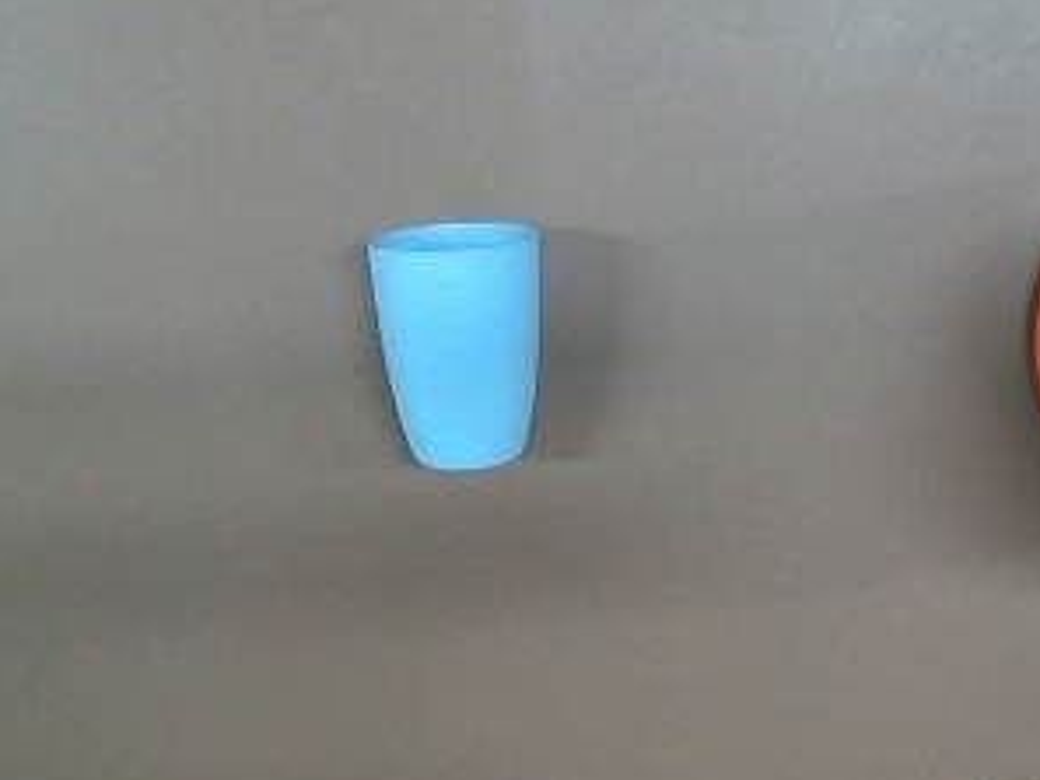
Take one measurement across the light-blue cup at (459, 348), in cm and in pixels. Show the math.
Actual span: about 7.1 cm
Edge pixels: (383, 348), (537, 348)
Span in pixels = 537 - 383 = 154 px
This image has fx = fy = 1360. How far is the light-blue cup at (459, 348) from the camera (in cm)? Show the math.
Distance = focal length * actual span / span in pixels = 1360 * 7.1 / 154 = 62.7 cm
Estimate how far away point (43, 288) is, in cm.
67.4
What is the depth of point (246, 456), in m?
0.69
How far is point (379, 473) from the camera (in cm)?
68.7
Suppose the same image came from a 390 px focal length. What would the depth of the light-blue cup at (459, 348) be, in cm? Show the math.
Distance = focal length * actual span / span in pixels = 390 * 7.1 / 154 = 18.0 cm
